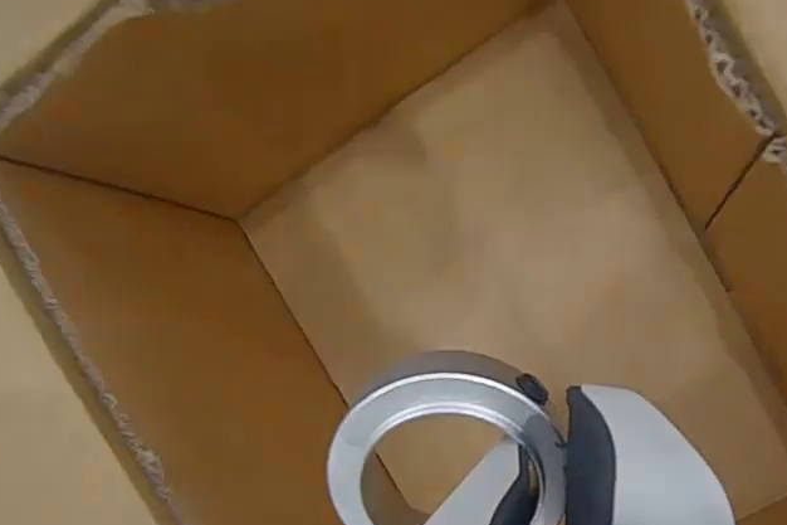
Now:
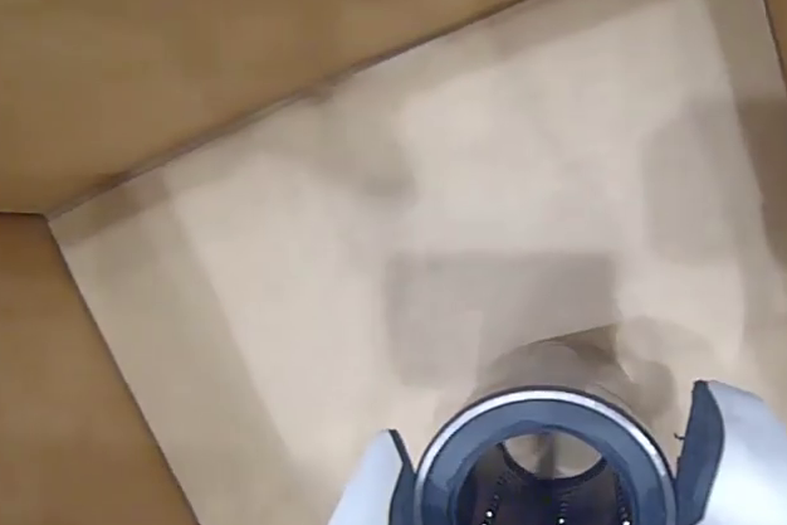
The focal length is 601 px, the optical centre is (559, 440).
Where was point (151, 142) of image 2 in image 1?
[299, 162]
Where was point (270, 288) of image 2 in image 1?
[364, 230]
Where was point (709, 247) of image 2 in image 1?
[586, 149]
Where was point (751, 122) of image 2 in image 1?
[591, 82]
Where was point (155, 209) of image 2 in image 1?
[300, 203]
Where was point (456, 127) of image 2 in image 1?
[446, 123]
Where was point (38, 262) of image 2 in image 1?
[242, 240]
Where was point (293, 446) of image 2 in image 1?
[387, 317]
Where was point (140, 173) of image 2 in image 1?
[289, 183]
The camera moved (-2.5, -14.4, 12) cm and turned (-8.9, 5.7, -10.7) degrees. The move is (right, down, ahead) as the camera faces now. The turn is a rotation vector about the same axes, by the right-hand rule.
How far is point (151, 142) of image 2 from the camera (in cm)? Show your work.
Match in image 1: (299, 162)
Lens distortion: too large to triangulate
Depth ≈ 16.0 cm
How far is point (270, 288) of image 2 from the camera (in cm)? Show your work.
Match in image 1: (364, 230)
Lens distortion: small
With the camera's turn undone = (364, 230) rotated by (8.9, -5.7, 10.7) degrees = (335, 65)
Shift in y = 65 − 288 = -223 px
Pixels from centre = 65 − 440 = -375 px
Depth = (focal length × move down − pixels from centre × move ahead) / shift = (601 × (-14.4) − (-375) × 12) / (-223) = (-8654.4 − (-4500)) / (-223) = -4154.4 / (-223) = 18.6 cm
